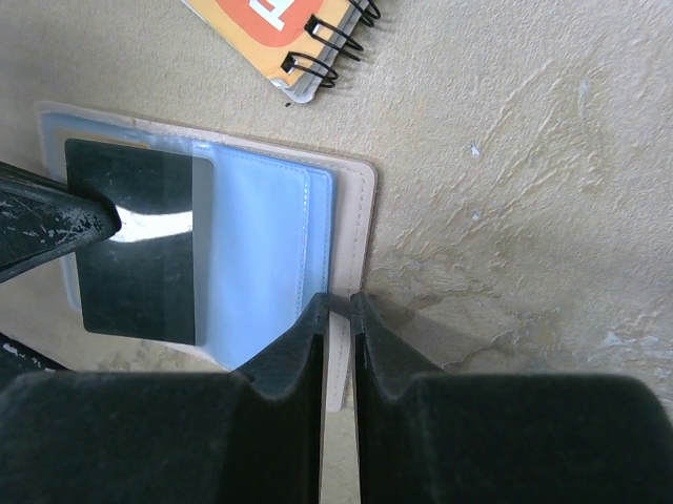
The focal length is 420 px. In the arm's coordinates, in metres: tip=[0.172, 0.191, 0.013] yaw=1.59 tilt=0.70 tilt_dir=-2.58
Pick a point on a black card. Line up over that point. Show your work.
Black card: pixel (137, 275)
Spot straight below the gripper: (344, 297)
Offset right in the image ~ -0.096 m
Offset up in the image ~ -0.002 m
Image right, in the arm's axes = (cos(yaw), sin(yaw)) = (cos(1.59), sin(1.59)) = (-0.019, 1.000)
Image up, in the arm's axes = (-sin(yaw), cos(yaw)) = (-1.000, -0.019)
Move = offset right * image right + offset up * image up = -0.096 * (-0.019, 1.000) + (-0.002) * (-1.000, -0.019) = (0.004, -0.096) m
Target = tip + move = (0.172, 0.191) + (0.004, -0.096) = (0.176, 0.095) m
Length of the move = sqrt(0.004**2 + (-0.096)**2) = 0.096 m
Lined up already (within 0.02 m)? 0.096 >= 0.02, so no
